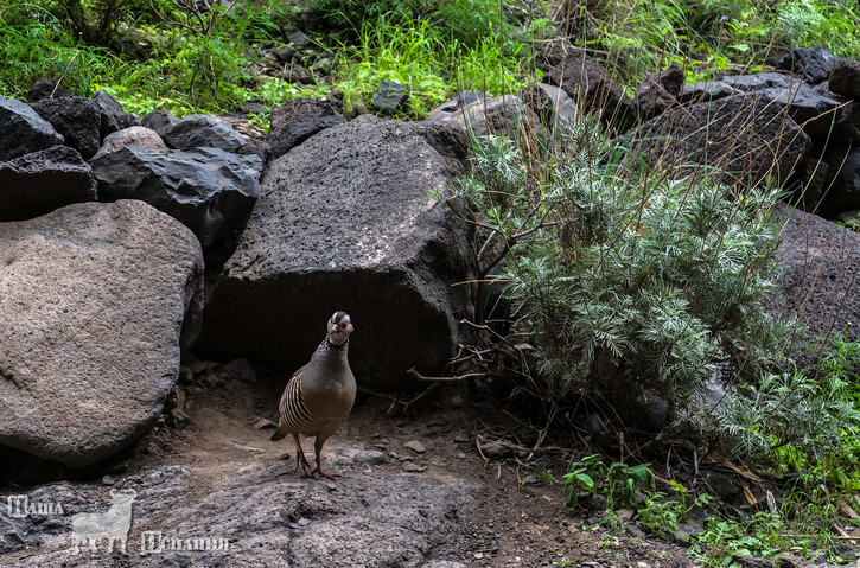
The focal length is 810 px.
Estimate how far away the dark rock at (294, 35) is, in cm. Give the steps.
Edges: (282, 26), (308, 44)
True size ≈ 29.4 cm
Size in the image = √((308 - 282)² + (44 - 26)²) = 32 px
Distance = focal length · true size / size in the image = 810 · 29.4 / 32 = 744.2 cm
